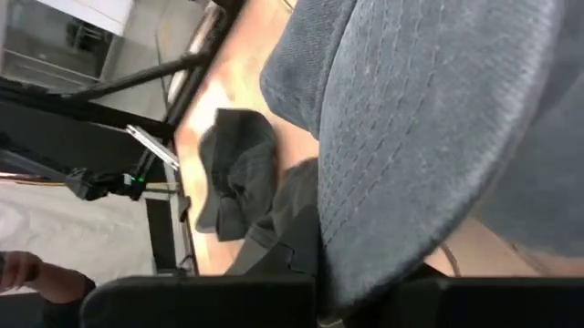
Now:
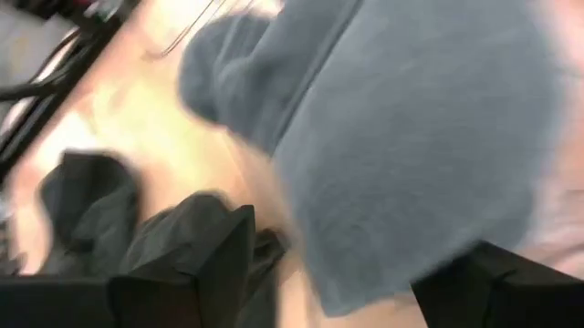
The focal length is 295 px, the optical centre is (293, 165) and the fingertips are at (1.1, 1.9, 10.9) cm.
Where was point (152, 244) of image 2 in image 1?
[302, 191]
